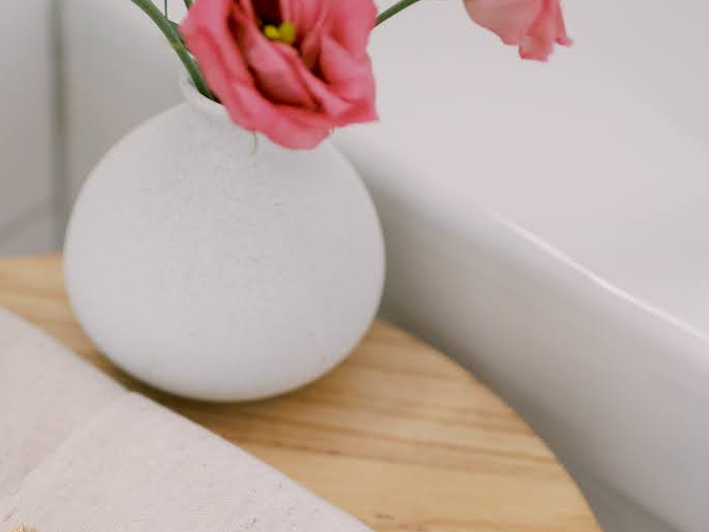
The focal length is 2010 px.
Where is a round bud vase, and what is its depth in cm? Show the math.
Position in the image: (223, 258)
Edges: (69, 220), (380, 292)
Span in the image = √((380 − 69)² + (292 − 220)²) = 319 px
True span ≈ 9.8 cm
Depth = focal length × true span ÷ span in the image = 2010 × 9.8 ÷ 319 = 61.7 cm
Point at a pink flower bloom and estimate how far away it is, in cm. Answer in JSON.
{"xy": [282, 41], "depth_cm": 53.5}
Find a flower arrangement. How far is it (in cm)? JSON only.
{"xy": [302, 4], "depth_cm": 53.2}
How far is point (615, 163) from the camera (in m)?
0.70
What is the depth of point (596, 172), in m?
0.69
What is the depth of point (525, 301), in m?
0.67
